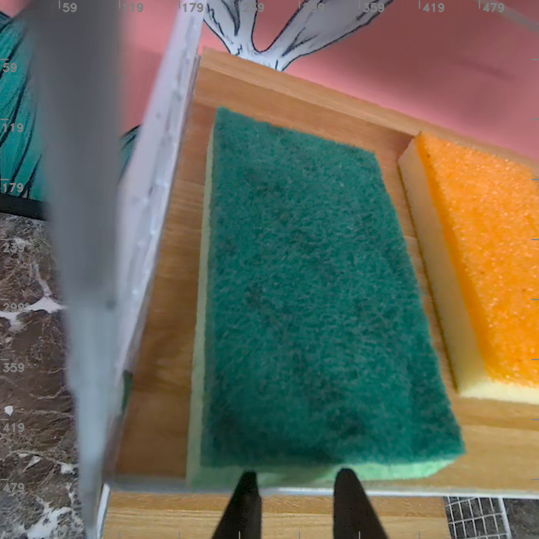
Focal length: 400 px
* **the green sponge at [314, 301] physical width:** 73mm
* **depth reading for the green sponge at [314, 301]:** 122mm
